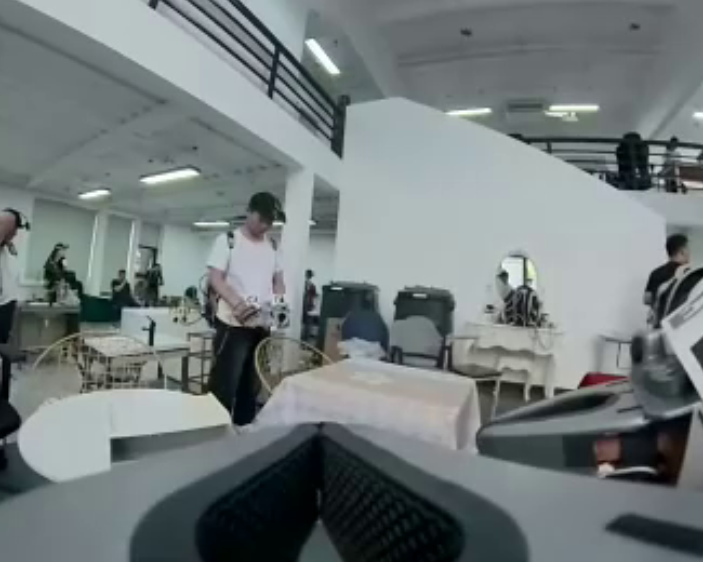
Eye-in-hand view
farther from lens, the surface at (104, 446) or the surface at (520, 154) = The surface at (520, 154).
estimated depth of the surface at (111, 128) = 2.9m.
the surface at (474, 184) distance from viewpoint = 3.7m.
